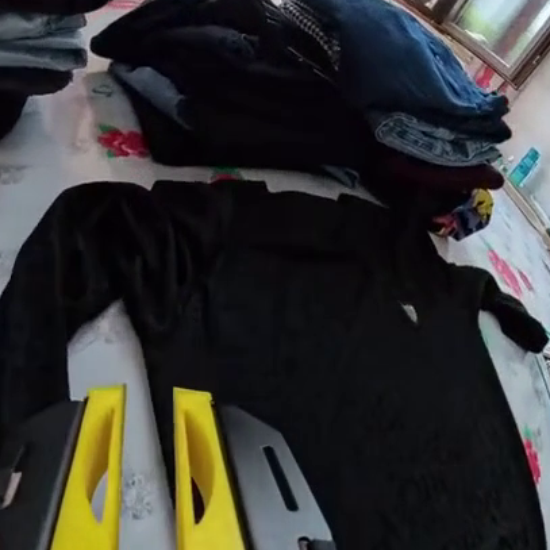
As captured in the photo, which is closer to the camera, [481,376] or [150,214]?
[150,214]

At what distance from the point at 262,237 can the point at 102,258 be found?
7.81 inches

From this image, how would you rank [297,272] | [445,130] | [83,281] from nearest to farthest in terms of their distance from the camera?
[83,281] → [297,272] → [445,130]

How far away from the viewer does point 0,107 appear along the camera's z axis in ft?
1.220

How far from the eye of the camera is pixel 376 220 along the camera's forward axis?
25.21 inches

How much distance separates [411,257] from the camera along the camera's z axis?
2.052 ft

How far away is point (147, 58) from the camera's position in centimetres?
57.1

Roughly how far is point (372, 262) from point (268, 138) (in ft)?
0.732

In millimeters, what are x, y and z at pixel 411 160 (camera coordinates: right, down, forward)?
(248, -210, 682)

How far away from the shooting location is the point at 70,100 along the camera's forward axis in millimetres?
532

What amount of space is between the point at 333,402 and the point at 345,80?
1.475 feet

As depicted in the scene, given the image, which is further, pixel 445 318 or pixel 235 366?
pixel 445 318

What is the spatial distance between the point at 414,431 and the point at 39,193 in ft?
1.623

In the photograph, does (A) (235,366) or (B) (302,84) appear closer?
(A) (235,366)

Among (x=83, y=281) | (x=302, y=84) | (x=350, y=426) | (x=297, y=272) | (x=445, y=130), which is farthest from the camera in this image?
(x=445, y=130)

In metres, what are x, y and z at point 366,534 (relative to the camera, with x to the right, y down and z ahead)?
(0.102, 0.228, 0.301)

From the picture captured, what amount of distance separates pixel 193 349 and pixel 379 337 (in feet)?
0.805

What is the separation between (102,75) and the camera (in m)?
0.635

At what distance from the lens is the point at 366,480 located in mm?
336

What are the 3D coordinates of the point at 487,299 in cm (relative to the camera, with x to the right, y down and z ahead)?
(41.6, 2.2, 71.2)

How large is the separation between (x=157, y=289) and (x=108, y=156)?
24.0cm

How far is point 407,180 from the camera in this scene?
2.318 ft

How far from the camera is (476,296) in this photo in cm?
64.4
